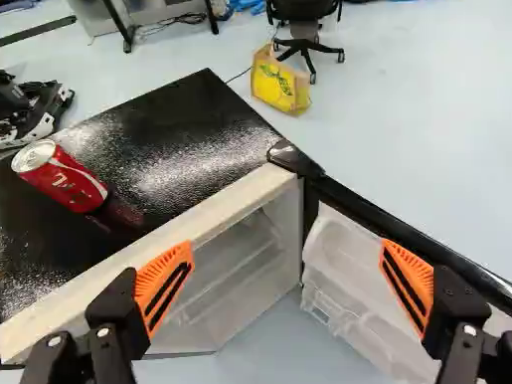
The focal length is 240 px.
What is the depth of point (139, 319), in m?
0.12
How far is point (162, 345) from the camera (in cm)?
54.4
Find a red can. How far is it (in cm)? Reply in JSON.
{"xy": [61, 177], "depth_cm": 30.2}
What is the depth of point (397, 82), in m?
1.79
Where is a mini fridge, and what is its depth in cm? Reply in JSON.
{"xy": [225, 207], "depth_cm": 34.8}
